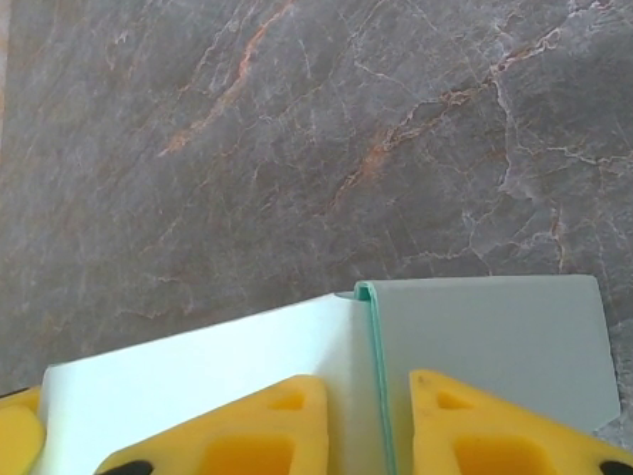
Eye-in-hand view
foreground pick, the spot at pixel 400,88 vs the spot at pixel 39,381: the spot at pixel 400,88
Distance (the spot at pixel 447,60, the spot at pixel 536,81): 3.9cm
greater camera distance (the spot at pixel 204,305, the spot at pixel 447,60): the spot at pixel 204,305
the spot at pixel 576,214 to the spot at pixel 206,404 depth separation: 4.1cm
